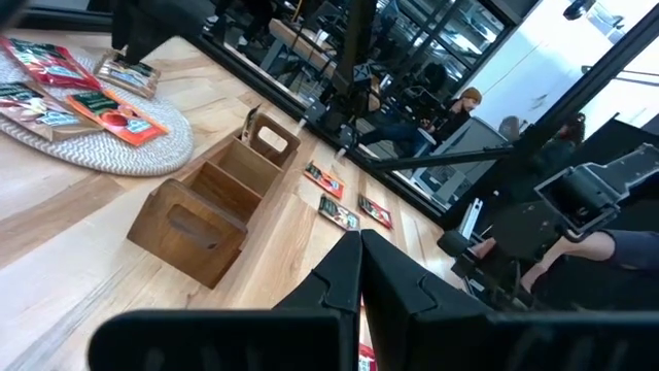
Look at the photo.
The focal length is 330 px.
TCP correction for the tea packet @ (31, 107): left by 25.9 centimeters, up by 2.6 centimeters
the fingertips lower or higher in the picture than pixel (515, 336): higher
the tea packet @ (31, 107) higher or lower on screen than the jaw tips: higher
